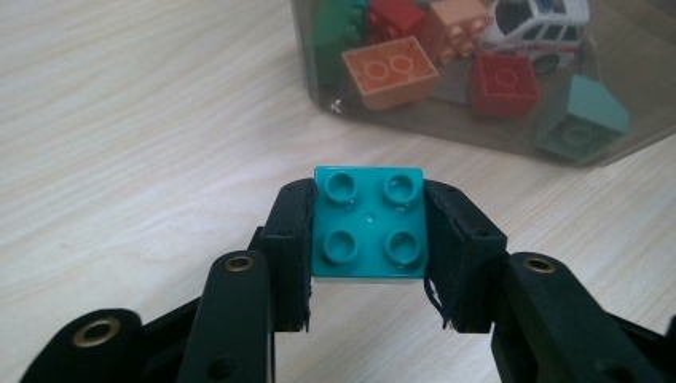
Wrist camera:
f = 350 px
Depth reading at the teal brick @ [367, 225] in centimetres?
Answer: 9.8 centimeters
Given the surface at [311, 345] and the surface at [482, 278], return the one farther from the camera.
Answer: the surface at [311, 345]
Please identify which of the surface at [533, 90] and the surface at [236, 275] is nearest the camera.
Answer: the surface at [236, 275]
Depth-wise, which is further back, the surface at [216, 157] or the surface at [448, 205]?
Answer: the surface at [216, 157]
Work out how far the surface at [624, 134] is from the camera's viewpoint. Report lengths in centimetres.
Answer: 17.4 centimeters
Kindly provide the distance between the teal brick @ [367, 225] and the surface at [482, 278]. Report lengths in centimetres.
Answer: 3.3 centimeters
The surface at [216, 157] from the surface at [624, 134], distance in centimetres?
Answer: 21.7 centimeters
